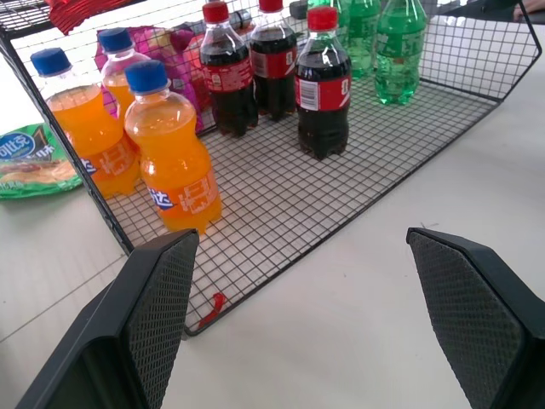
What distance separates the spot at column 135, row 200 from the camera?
around 390 mm
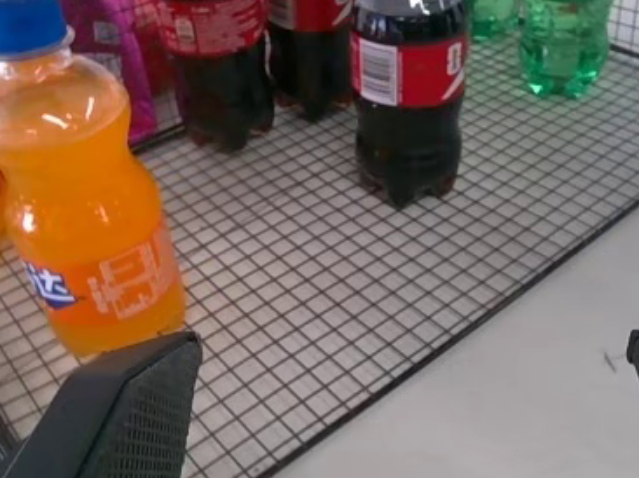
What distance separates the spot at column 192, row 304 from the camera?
around 350 mm
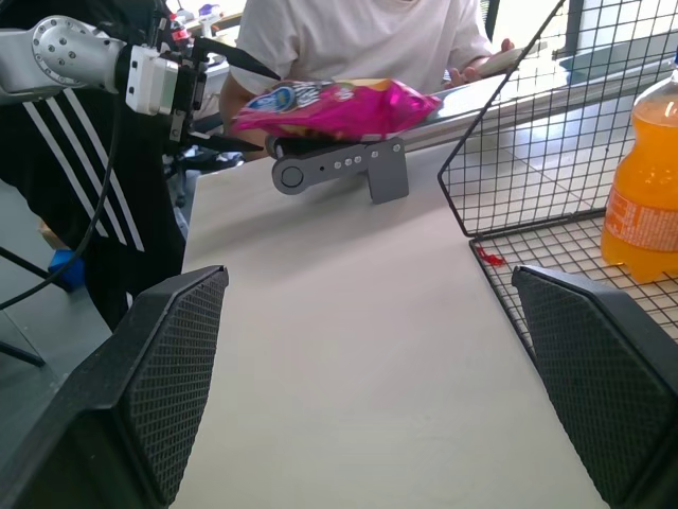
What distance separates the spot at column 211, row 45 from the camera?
around 396 mm
